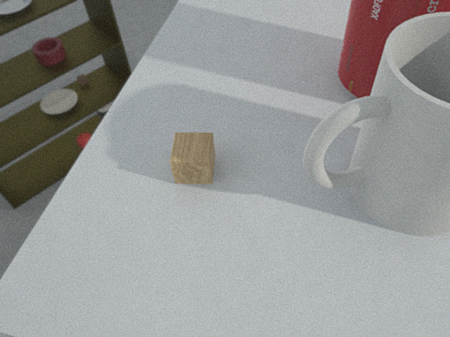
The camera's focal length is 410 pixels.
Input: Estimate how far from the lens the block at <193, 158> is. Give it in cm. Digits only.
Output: 24.1
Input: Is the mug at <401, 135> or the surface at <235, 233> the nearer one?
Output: mug at <401, 135>
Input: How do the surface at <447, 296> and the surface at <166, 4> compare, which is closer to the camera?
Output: surface at <447, 296>
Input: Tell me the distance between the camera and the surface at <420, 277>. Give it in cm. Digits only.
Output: 21.3
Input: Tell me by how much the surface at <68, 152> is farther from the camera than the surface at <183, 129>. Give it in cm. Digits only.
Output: 162.1
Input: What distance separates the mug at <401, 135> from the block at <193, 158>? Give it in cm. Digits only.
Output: 11.4
